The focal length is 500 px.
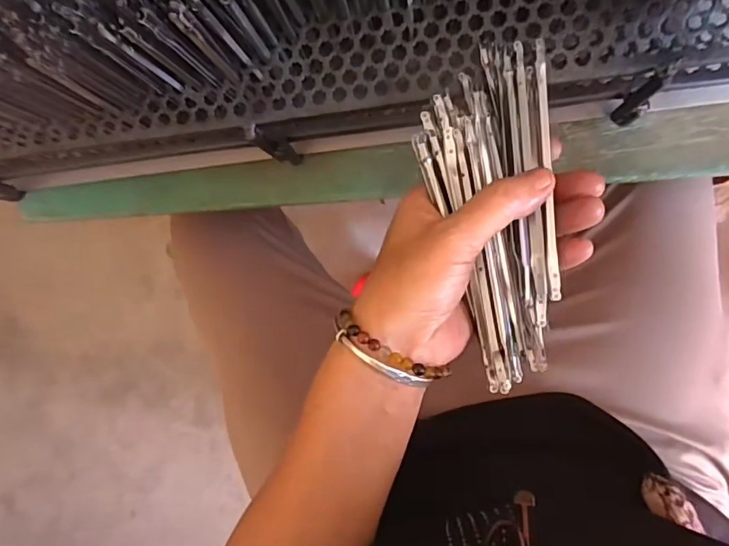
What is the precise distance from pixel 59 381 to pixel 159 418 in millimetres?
264

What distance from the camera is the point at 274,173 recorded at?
0.37 metres

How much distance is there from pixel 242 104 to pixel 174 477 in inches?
38.17

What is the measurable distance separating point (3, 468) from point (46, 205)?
3.312ft

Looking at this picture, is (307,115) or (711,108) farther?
(711,108)

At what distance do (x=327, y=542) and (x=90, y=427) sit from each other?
105.9cm

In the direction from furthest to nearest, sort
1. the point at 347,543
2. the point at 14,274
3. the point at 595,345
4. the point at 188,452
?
1. the point at 14,274
2. the point at 188,452
3. the point at 595,345
4. the point at 347,543

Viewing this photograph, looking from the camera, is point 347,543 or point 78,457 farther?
point 78,457

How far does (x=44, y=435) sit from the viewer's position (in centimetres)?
108.7

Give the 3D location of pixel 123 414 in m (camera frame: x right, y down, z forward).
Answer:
(-0.502, 0.295, 1.034)

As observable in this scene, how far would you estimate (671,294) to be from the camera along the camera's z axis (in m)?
0.40

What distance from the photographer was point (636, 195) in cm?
42.2

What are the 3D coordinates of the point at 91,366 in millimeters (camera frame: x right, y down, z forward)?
(-607, 207, 1103)

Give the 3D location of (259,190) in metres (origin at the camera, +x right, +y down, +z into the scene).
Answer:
(-0.079, -0.062, 0.376)

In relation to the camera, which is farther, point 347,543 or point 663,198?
point 663,198

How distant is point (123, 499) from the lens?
1031mm

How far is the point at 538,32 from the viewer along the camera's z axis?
0.848 feet

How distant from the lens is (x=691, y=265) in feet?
1.35

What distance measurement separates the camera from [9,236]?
116.0cm

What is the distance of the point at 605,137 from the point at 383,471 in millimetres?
261

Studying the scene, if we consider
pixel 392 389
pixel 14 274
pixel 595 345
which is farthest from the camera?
pixel 14 274

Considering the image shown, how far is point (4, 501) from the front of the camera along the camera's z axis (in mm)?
1069

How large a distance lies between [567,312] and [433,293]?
0.22 m
